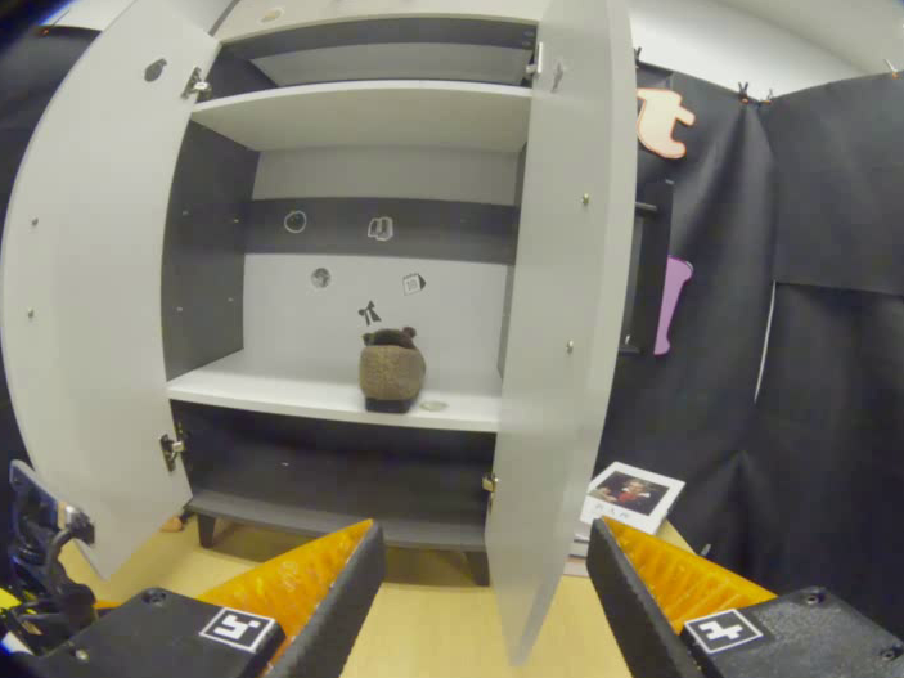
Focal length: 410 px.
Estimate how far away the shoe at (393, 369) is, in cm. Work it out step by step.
Actual span ≈ 8.1 cm
Endpoints: (359, 369), (426, 369)
Span in the image = 426 - 359 = 67 px
Depth = focal length × actual span / span in the image = 410 × 8.1 / 67 = 49.6 cm
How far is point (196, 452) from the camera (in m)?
0.52
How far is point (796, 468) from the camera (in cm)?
85.2
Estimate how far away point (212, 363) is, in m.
0.60
